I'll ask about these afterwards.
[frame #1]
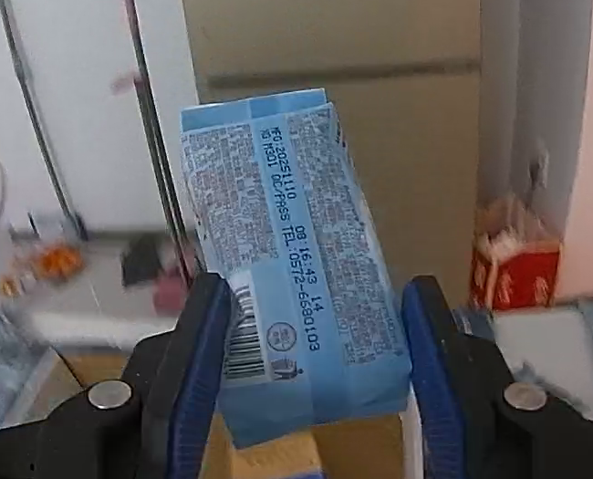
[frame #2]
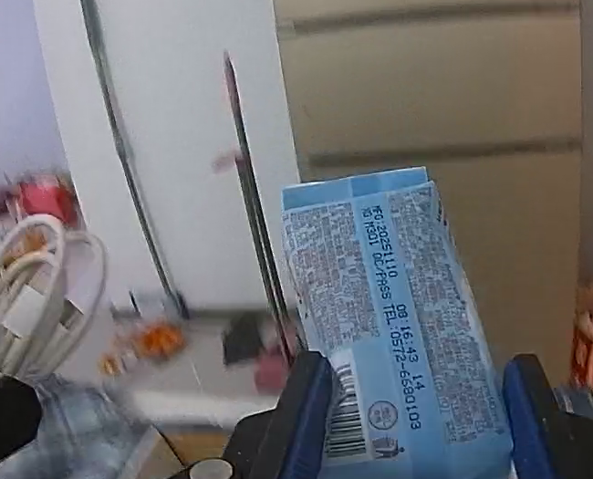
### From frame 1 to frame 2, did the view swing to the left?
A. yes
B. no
A. yes

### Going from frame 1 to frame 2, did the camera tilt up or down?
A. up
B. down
A. up

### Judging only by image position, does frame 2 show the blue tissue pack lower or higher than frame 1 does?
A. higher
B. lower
B. lower

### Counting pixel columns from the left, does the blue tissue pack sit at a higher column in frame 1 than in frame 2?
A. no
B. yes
A. no

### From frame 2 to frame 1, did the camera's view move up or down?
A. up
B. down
B. down

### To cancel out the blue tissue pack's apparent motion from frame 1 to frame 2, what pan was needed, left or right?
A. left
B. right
B. right

